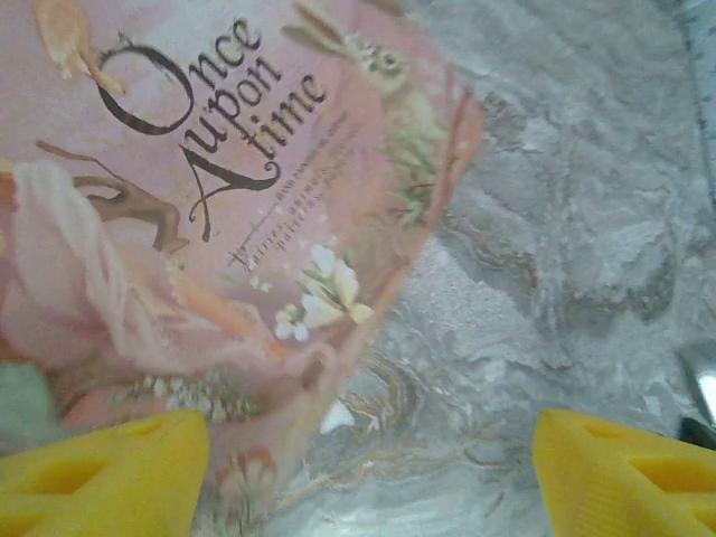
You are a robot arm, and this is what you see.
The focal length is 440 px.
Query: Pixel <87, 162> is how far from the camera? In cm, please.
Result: 12.1 cm.
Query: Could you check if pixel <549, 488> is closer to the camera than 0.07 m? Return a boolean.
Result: False
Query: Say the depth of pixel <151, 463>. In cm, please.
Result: 7.1 cm.
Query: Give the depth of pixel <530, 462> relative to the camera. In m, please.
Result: 0.330 m.
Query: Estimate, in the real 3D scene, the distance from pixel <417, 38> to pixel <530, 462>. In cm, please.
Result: 30.2 cm.
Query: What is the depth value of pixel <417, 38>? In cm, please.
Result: 19.0 cm.
